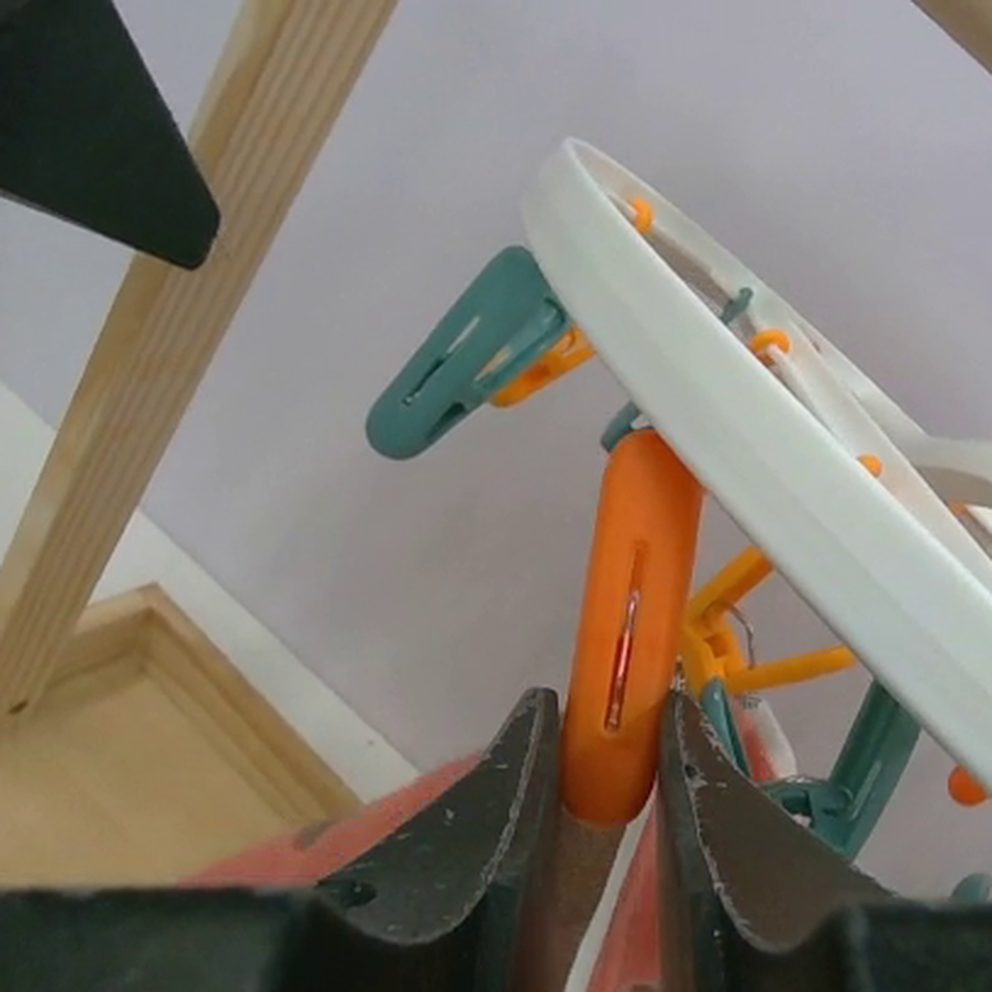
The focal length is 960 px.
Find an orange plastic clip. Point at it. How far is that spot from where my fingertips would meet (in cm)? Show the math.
Where the fingertips would meet: at (612, 723), depth ≈ 14.9 cm
Orange plastic clip: at (649, 500), depth ≈ 14.3 cm
Forward = object depth - fingertip depth = 14.3 - 14.9 = -0.6 cm
Right of the fingertips ≈ 0.6 cm
Down from the fingertips ≈ -3.4 cm
Straight-line distance = √(forward² + right² + down²) = √((-0.6)² + 0.6² + (-3.4)²) = 3.5 cm
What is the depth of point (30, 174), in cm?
15.9
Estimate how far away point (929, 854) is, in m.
0.61
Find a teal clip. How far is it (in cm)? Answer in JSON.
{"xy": [418, 400], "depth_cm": 25.2}
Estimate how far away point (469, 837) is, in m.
0.09
